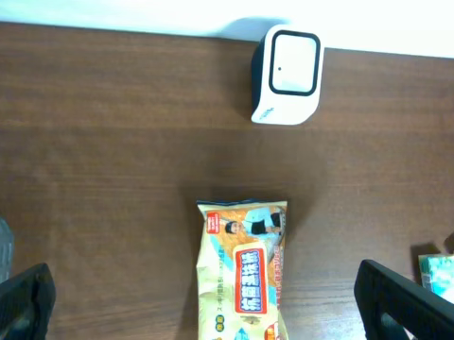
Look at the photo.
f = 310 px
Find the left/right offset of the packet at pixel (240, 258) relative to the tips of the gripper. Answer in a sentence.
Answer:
Lining my fingers up with the packet at pixel (240, 258) takes a sideways move of 4.4 cm to the right.
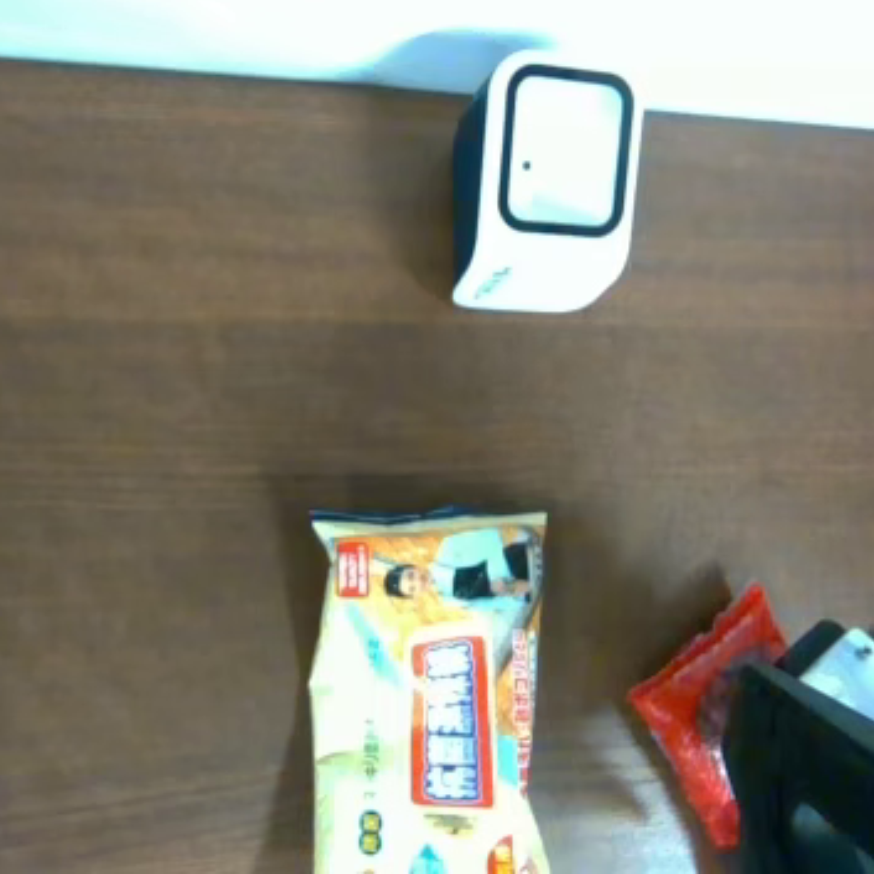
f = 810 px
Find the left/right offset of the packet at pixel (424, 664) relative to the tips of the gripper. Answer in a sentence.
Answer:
Lining my fingers up with the packet at pixel (424, 664) takes a sideways move of 4.4 cm to the right.
